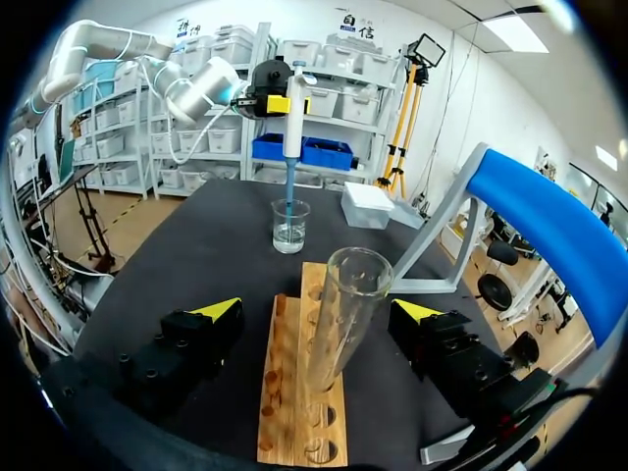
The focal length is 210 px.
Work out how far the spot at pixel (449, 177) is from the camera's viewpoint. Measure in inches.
It's 90.7 inches away.
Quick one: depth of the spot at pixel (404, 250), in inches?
The depth is 17.3 inches.
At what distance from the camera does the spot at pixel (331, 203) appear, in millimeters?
Estimated at 578 millimeters.
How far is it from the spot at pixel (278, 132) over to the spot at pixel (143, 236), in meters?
That's roughly 1.713 meters.
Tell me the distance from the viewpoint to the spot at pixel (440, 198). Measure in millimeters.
I'd estimate 2478 millimeters.
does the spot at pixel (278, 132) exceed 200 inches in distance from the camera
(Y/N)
N
